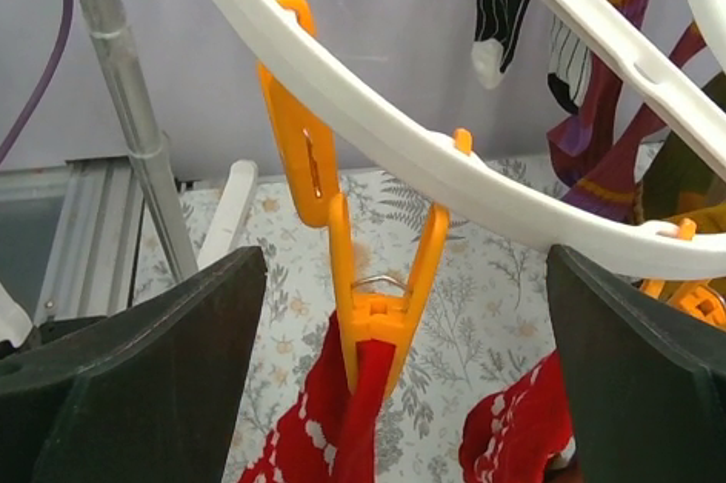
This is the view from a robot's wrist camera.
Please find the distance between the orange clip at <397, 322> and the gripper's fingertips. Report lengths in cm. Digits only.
1.6

